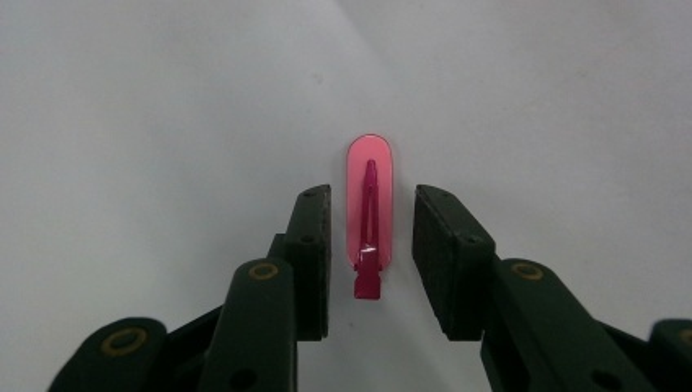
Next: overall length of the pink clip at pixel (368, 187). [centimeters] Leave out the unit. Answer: 5.2
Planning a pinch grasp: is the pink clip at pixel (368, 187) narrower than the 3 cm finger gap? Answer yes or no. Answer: yes
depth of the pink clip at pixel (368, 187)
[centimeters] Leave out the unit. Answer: 11.6
